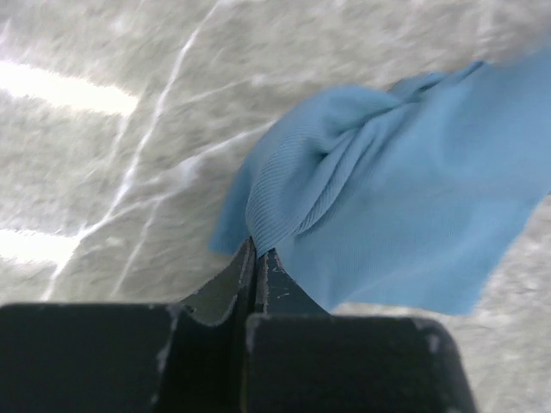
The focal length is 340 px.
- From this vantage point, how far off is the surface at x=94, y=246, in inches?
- 7.1 inches
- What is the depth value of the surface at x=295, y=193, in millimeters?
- 173 millimeters
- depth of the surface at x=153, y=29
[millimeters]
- 173 millimeters
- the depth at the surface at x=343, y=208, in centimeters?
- 21.2 centimeters
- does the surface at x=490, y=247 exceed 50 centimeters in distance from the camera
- No
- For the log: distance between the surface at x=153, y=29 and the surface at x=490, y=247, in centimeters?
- 28.4 centimeters
